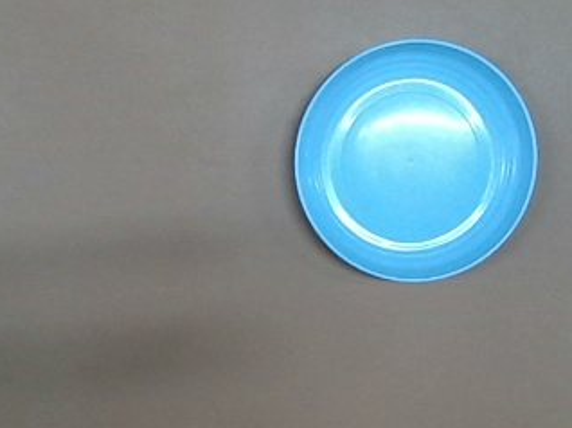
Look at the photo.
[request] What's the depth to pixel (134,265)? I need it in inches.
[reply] 23.8 in
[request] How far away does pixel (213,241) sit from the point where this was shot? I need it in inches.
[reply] 23.7 in
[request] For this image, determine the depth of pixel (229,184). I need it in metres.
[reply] 0.597 m
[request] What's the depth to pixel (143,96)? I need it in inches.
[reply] 23.2 in
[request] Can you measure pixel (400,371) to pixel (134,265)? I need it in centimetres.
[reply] 25.2 cm
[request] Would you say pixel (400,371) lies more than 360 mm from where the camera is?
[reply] yes
